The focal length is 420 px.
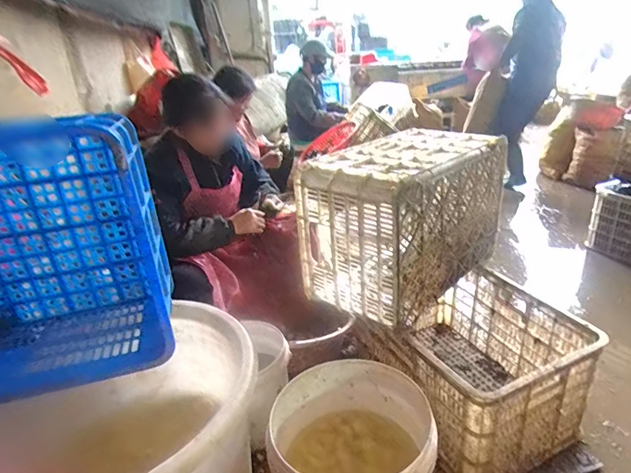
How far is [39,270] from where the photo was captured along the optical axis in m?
0.881

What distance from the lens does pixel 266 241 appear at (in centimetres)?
156.7

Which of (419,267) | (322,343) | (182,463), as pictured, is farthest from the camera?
(322,343)

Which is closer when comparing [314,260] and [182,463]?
[182,463]

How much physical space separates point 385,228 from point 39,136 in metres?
0.656

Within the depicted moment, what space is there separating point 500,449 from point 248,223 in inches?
37.05

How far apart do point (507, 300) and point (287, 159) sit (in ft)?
4.280

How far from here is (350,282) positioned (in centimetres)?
108.4

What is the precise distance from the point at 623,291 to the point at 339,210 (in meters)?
1.781

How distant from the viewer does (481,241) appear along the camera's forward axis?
1.247 m

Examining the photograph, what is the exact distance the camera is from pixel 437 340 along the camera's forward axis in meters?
1.491

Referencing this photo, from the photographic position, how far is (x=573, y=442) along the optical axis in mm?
1051

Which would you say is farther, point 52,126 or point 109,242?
point 109,242

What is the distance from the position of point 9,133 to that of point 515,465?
1234 mm

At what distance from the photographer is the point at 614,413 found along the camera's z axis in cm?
114.2

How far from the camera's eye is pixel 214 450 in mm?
616

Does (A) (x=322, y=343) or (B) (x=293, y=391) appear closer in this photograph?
(B) (x=293, y=391)

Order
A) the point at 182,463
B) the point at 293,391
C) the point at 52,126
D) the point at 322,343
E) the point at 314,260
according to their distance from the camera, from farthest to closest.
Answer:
the point at 322,343 → the point at 314,260 → the point at 293,391 → the point at 52,126 → the point at 182,463

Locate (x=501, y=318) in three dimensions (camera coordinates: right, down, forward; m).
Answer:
(0.603, 0.265, 1.314)

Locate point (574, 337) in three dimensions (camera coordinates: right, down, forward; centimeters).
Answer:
(67.6, 26.4, 105.0)

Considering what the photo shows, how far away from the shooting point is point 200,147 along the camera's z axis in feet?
4.462

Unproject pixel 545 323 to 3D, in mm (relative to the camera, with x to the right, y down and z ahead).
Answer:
(647, 244, 1134)

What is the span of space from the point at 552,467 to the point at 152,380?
100.8cm
